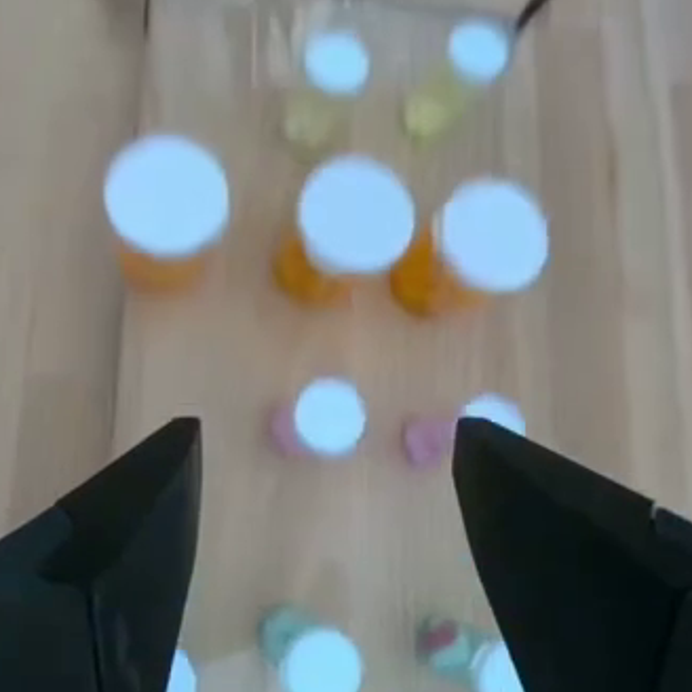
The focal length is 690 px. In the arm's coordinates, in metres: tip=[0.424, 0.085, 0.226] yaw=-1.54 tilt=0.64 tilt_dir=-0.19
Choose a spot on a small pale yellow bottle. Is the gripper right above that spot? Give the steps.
Small pale yellow bottle: pixel (454, 85)
Spot straight below the gripper: (205, 502)
Error right in the image ≈ 0.102 m
Error up in the image ≈ 0.178 m
Image right, in the arm's axes = (cos(yaw), sin(yaw)) = (cos(-1.54), sin(-1.54)) = (0.031, -1.000)
Image up, in the arm's axes = (-sin(yaw), cos(yaw)) = (1.000, 0.031)
Move = error right · image right + error up · image up = 0.102 · (0.031, -1.000) + 0.178 · (1.000, 0.031) = (0.181, -0.096) m
New position = tip + move = (0.424, 0.085) + (0.181, -0.096) = (0.605, -0.011) m
Length of the move = √(0.181² + (-0.096)²) = 0.205 m
Lined up (within 0.02 m)? 0.205 ≥ 0.02, so no
